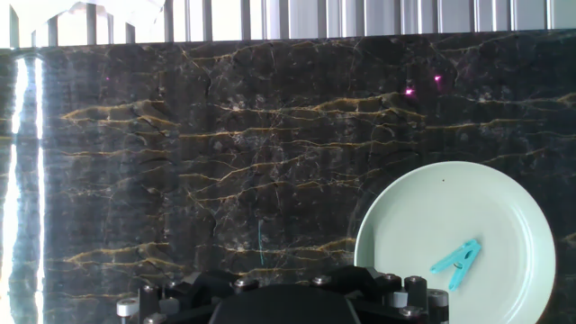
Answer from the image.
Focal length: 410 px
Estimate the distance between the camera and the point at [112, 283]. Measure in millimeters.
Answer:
Roughly 417 mm
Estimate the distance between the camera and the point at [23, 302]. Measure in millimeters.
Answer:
Roughly 416 mm
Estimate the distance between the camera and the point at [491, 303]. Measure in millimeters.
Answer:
Roughly 420 mm
